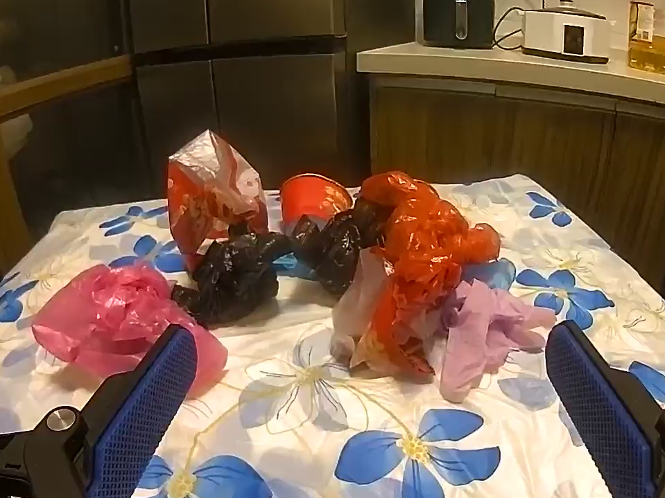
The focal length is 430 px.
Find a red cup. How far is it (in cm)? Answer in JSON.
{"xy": [311, 194], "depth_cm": 45.0}
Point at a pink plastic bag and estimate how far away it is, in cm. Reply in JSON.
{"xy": [107, 316], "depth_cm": 23.4}
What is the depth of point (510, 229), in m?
0.52
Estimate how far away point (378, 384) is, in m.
0.28
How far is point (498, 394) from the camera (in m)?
0.27
